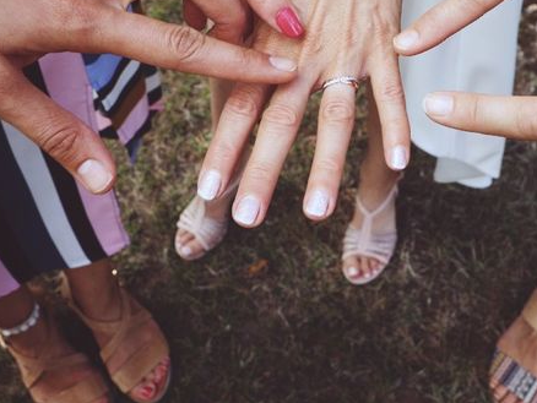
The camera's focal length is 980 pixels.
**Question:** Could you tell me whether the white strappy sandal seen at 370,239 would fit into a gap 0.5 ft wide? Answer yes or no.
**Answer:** Yes

